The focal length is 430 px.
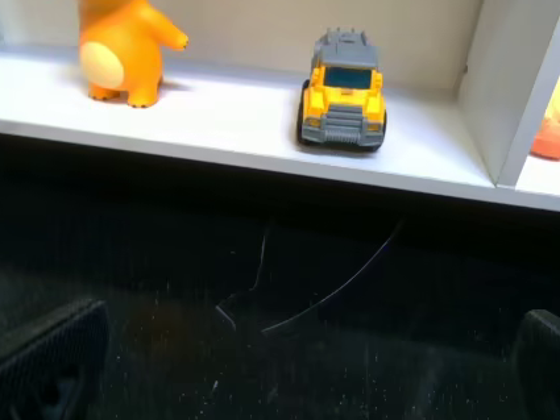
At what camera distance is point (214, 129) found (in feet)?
1.09

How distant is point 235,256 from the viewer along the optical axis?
35.1cm

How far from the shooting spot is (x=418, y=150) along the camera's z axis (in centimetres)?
31.9

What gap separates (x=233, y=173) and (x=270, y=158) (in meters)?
0.16

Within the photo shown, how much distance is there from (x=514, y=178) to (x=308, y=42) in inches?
9.98

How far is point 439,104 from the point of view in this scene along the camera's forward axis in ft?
1.31

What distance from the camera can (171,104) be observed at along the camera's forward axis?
1.210 feet

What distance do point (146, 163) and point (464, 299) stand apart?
0.34 metres

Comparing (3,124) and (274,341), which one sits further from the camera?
(3,124)

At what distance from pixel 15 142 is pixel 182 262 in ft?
0.96

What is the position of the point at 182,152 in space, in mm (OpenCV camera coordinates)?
(-71, -43, 314)

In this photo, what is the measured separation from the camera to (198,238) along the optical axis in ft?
1.20

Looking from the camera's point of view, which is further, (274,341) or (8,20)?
(8,20)

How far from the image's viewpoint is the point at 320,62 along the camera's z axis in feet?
0.94

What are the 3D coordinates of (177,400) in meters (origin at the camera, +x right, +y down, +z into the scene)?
(-0.058, 0.109, 0.247)

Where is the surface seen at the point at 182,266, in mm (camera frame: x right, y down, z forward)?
(-76, 44, 338)

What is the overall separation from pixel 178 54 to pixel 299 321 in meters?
0.33

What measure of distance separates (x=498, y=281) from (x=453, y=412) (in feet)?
0.44

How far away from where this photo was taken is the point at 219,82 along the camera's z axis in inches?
16.67

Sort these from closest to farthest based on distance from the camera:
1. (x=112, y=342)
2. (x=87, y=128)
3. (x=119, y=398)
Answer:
(x=119, y=398) → (x=112, y=342) → (x=87, y=128)

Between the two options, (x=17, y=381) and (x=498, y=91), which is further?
(x=498, y=91)

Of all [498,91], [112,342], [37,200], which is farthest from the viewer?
[37,200]

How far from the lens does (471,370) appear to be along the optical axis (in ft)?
0.89
